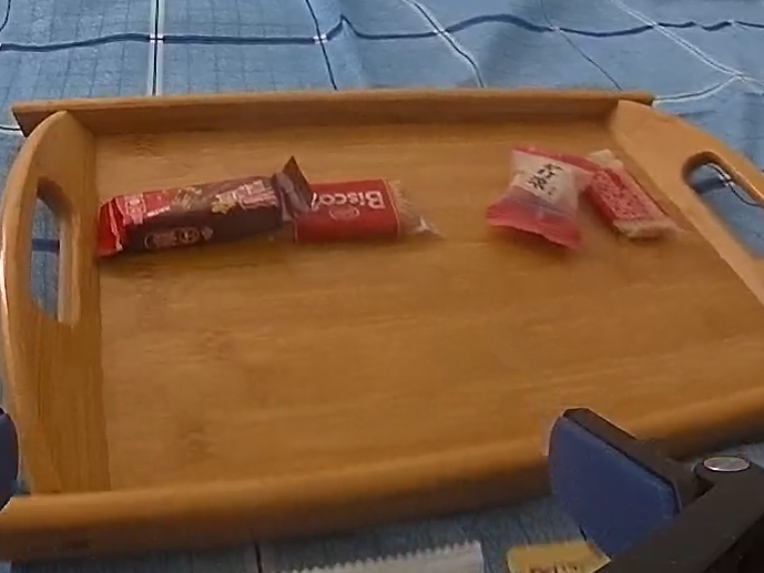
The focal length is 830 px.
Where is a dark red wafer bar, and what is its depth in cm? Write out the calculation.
Position in the image: (235, 208)
Edges: (97, 236), (311, 189)
Size in the image = √((311 - 97)² + (236 - 189)²) = 219 px
True size ≈ 9.4 cm
Depth = focal length × true size / size in the image = 830 × 9.4 / 219 = 35.6 cm
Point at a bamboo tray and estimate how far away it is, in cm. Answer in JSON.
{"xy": [253, 388], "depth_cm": 28.7}
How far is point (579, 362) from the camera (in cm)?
30.7
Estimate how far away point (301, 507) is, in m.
0.230
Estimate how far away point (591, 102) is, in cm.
46.8
